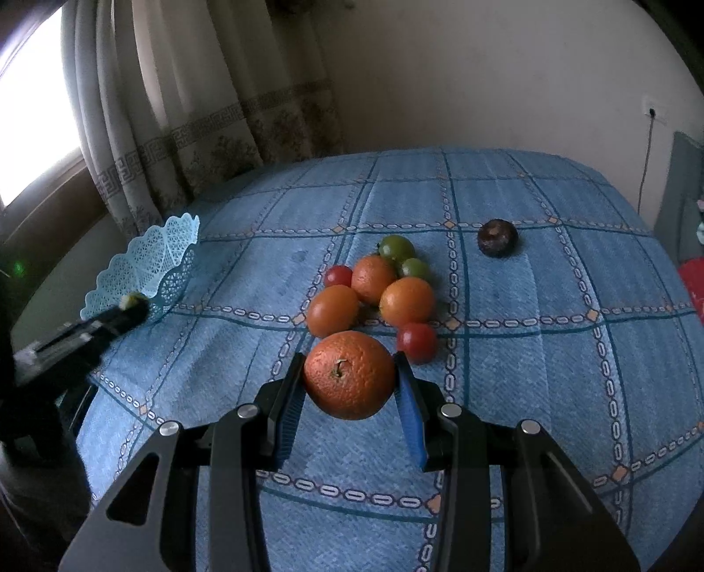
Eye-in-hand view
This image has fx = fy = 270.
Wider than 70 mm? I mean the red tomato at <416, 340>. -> no
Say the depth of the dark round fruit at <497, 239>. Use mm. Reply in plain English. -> 218 mm.
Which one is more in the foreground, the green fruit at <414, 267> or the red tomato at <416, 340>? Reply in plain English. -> I'd say the red tomato.
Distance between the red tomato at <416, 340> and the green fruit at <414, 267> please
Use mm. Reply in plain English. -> roughly 67 mm
